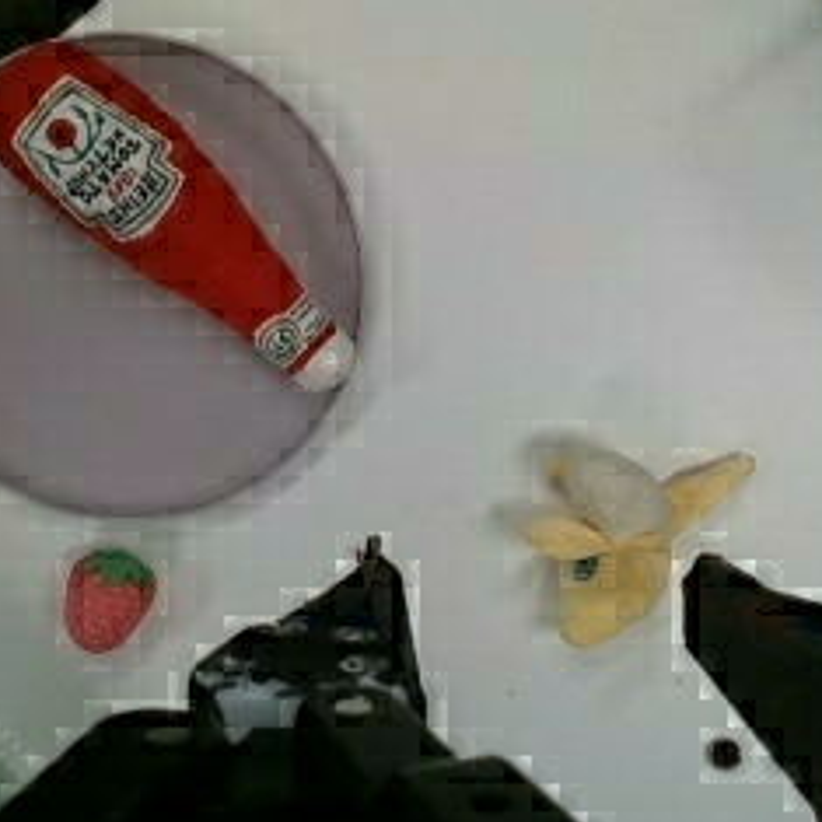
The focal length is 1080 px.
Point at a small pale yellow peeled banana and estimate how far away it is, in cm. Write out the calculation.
Pixel: (617, 533)
Edges: (551, 472), (670, 557)
Span in pixels = sqrt((670 - 551)^2 + (557 - 472)^2) = 146 px
Real span ≈ 7.7 cm
Depth = focal length * real span / span in pixels = 1080 * 7.7 / 146 = 57.0 cm
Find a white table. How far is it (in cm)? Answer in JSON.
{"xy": [697, 211], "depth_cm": 59.4}
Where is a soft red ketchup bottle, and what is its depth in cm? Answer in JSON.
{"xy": [159, 201], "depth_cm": 52.5}
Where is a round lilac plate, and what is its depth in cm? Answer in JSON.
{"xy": [19, 383], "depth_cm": 58.2}
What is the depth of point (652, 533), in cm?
56.8
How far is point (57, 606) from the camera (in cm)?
58.4
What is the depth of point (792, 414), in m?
0.60
